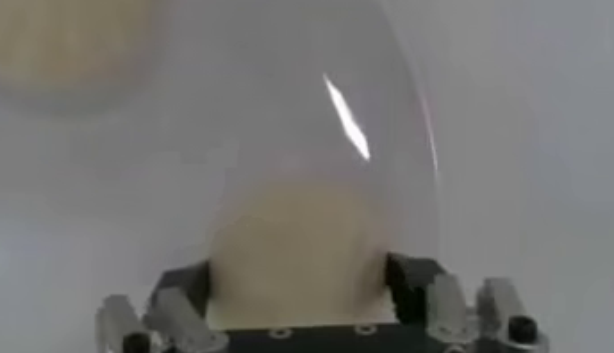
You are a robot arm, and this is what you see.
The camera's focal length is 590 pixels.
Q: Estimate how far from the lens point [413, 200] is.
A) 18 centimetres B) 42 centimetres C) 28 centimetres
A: C
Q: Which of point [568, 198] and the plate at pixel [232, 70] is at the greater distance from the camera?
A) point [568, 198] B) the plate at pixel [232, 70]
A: A
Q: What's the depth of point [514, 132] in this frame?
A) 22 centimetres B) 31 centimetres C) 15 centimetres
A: B
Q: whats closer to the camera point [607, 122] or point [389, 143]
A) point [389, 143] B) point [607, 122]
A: A
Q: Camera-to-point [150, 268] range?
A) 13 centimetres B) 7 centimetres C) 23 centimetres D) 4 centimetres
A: C
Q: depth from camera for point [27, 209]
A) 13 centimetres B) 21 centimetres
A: B
